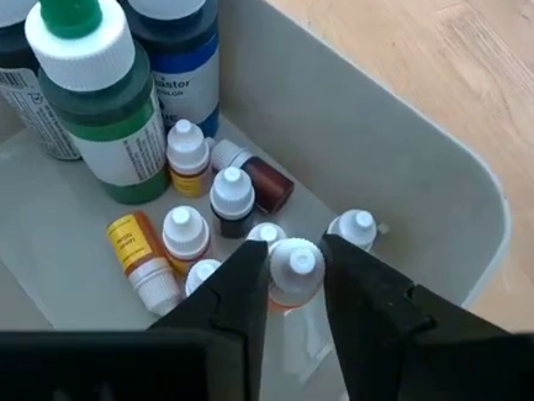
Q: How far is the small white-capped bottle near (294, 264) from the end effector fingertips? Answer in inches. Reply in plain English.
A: It measures 0.5in.
